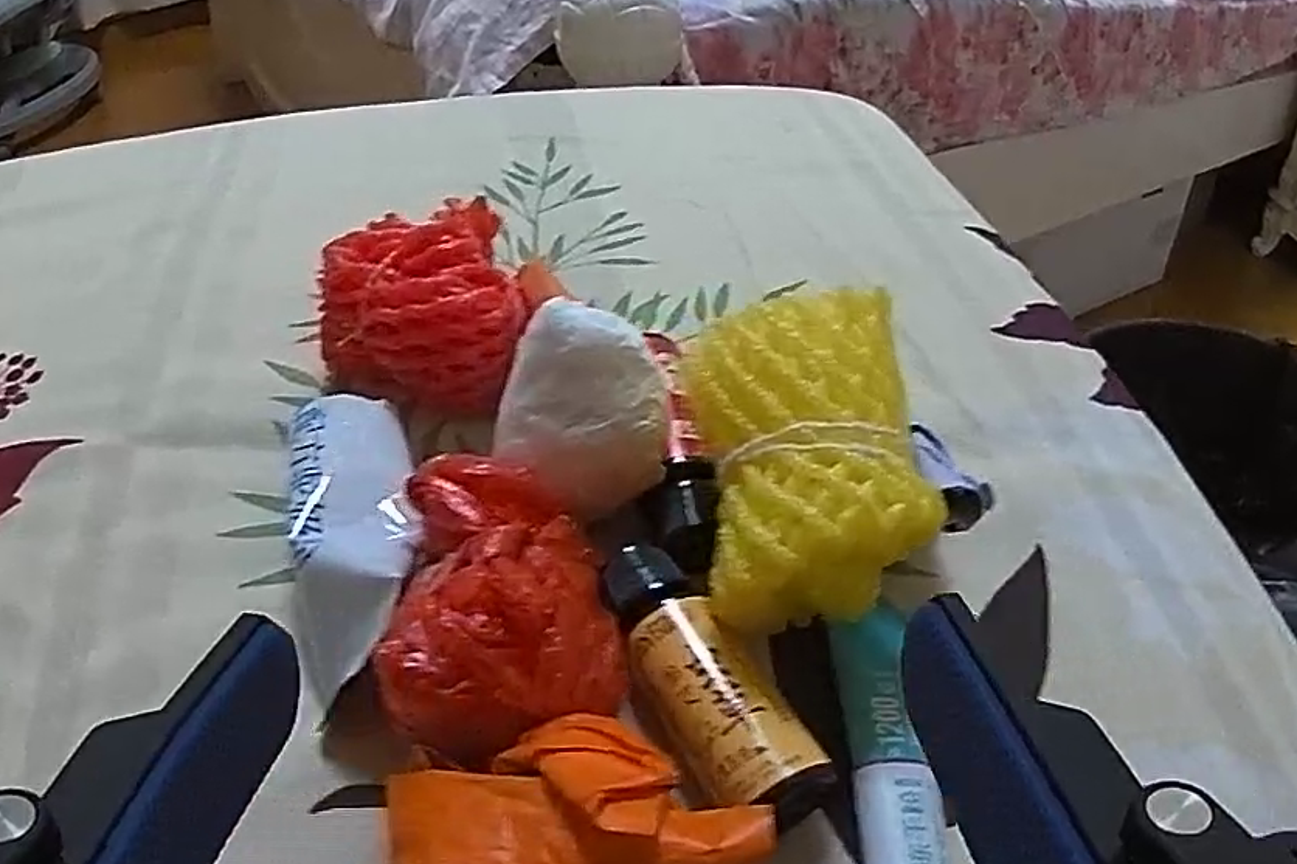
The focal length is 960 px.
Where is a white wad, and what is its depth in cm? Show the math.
Position in the image: (585, 396)
Edges: (504, 387), (669, 437)
Span in pixels = √((669 - 504)² + (437 - 387)²) = 172 px
Physical span ≈ 4.0 cm
Depth = focal length × physical span / span in pixels = 960 × 4.0 / 172 = 22.3 cm
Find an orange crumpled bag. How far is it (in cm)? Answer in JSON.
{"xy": [567, 846], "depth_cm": 14.3}
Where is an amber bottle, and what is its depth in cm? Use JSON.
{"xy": [717, 698], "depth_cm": 18.0}
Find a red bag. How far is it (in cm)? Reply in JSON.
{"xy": [489, 636], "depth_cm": 16.8}
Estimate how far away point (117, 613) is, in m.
0.215
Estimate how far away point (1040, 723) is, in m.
0.086
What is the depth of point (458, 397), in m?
0.263
